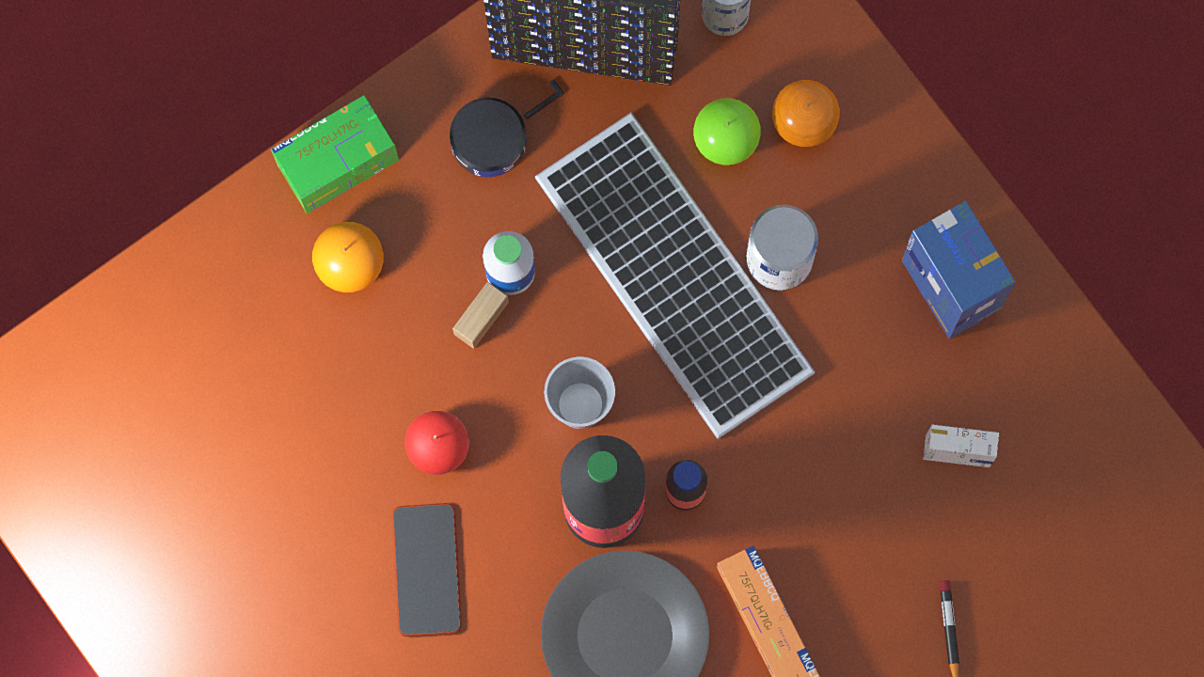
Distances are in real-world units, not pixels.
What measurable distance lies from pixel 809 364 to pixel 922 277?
0.515 feet

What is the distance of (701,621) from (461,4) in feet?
4.327

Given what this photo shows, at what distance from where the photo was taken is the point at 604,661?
3835 millimetres

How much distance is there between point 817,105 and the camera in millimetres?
3884

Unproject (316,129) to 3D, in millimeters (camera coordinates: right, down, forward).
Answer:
(-314, -230, 3874)

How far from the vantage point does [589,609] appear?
384.6cm

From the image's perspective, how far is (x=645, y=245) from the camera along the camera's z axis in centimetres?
390.8

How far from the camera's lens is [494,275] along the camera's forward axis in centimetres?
383.6

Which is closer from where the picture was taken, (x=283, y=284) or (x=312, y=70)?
(x=283, y=284)

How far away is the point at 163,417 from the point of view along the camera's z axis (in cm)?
389.2

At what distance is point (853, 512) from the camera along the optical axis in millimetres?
3868

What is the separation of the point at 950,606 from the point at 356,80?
1.390 metres

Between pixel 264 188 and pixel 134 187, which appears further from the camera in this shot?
pixel 134 187

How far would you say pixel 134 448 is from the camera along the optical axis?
388.6cm

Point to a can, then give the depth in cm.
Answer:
(782, 246), 381.1 cm

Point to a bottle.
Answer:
(509, 262)

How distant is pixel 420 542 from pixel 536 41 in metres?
0.563

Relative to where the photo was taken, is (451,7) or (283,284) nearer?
(283,284)

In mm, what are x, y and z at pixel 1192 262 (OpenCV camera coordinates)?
(801, -103, 4783)
